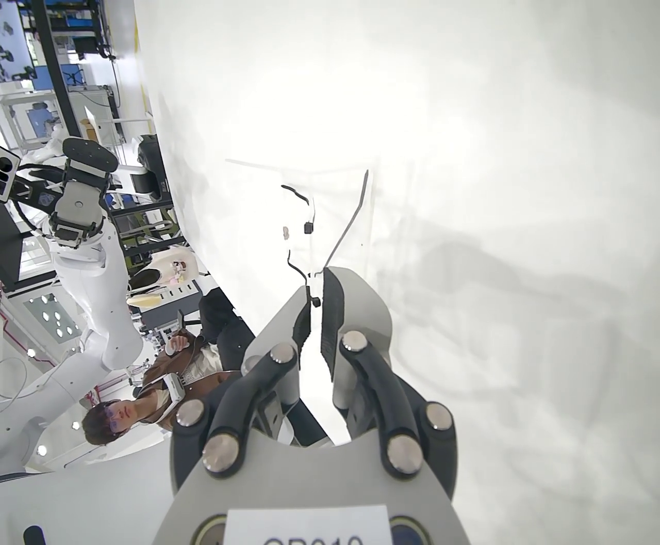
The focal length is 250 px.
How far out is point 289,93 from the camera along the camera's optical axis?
0.150m

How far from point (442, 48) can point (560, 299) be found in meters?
0.099

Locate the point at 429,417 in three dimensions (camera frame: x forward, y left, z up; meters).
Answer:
(0.065, -0.028, -0.039)

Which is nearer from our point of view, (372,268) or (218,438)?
(218,438)

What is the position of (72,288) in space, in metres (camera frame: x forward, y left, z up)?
(0.445, 0.473, -0.034)

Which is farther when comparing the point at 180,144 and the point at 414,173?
the point at 180,144

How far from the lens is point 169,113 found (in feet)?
1.137

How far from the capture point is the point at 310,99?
140 millimetres

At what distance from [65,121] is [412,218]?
3.135ft

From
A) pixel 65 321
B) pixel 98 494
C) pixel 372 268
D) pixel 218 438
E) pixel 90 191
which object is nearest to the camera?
pixel 218 438

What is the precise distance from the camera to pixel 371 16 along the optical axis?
0.096 m

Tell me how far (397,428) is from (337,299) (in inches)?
1.94

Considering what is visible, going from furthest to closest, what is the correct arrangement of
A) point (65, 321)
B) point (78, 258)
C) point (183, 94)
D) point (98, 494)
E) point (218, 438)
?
point (65, 321) > point (78, 258) > point (98, 494) > point (183, 94) > point (218, 438)

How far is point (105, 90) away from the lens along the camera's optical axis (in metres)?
3.245

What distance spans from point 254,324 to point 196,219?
0.212m

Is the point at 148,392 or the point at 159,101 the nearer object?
the point at 159,101

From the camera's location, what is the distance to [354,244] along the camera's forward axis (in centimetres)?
15.6

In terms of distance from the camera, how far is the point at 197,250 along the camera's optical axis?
50.6 cm

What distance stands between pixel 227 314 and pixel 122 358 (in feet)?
1.908

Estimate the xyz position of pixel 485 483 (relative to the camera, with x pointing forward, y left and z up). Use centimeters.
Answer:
(13.6, -9.6, -12.6)

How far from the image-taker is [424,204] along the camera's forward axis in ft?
0.363

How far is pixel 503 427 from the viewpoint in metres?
0.117
